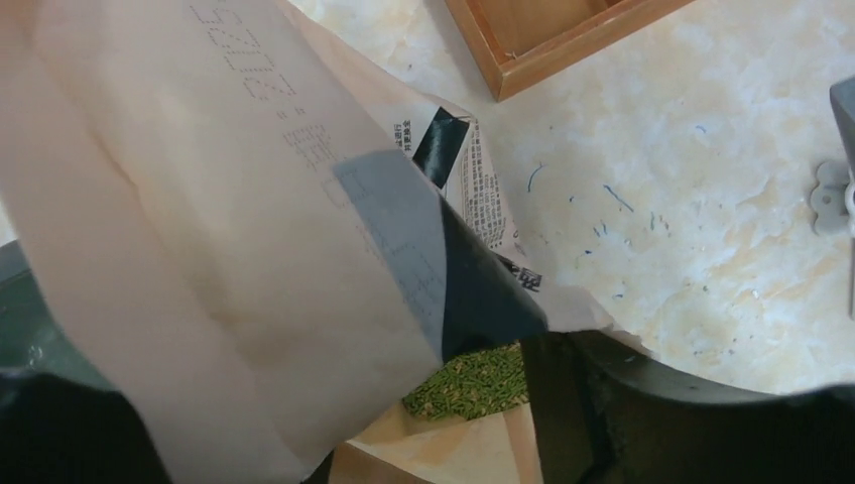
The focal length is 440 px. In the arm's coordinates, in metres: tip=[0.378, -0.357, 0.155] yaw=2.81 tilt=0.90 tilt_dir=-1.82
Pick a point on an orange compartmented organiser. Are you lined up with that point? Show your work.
Orange compartmented organiser: at (514, 30)
Going straight down, the gripper lands at: (434, 298)
Offset right in the picture ≈ 0.038 m
Offset up in the picture ≈ 0.158 m
Picture right, in the arm's axes = (cos(yaw), sin(yaw)) = (cos(2.81), sin(2.81)) = (-0.946, 0.326)
Picture up, in the arm's axes = (-sin(yaw), cos(yaw)) = (-0.326, -0.946)
Move = offset right × picture right + offset up × picture up = 0.038 × (-0.946, 0.326) + 0.158 × (-0.326, -0.946) = (-0.087, -0.137) m
Target = tip + move = (0.378, -0.357) + (-0.087, -0.137) = (0.291, -0.494) m
Distance to move = √((-0.087)² + (-0.137)²) = 0.162 m
Lined up (within 0.02 m)? 0.162 ≥ 0.02, so no
